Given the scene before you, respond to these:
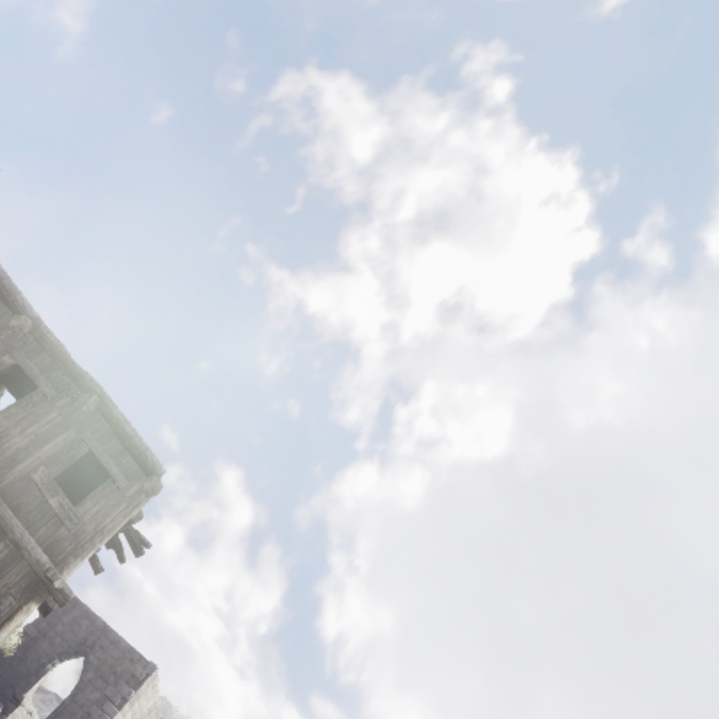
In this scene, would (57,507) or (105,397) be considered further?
(105,397)

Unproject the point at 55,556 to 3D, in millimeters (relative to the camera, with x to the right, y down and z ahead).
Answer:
(-5781, 3642, 10129)

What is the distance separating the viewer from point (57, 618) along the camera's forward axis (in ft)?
84.6

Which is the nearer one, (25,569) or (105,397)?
(25,569)

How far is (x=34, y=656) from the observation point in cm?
2445

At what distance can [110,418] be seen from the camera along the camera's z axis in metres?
11.7

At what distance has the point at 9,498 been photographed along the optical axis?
391 inches

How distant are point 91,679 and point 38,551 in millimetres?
18852

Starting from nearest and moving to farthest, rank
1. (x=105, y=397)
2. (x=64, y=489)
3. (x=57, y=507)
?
1. (x=57, y=507)
2. (x=105, y=397)
3. (x=64, y=489)

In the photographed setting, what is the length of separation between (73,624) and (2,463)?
20072mm

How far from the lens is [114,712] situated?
77.3 feet

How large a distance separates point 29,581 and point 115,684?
1858 cm

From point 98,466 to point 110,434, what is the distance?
2.28 ft

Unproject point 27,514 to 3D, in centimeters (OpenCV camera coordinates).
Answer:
(-632, 287, 1006)

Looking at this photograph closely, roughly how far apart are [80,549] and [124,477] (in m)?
1.59

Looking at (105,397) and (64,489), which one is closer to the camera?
(105,397)

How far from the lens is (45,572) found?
9566mm

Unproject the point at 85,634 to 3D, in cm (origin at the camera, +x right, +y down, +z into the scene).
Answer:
(-1302, 1265, 2557)

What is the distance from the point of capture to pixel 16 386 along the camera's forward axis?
41.5 feet

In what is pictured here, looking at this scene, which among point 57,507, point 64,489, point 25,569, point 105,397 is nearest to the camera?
point 25,569

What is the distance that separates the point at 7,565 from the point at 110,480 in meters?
2.31

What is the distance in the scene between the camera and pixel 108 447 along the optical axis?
11.5 metres

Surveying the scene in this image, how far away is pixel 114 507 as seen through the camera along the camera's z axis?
438 inches
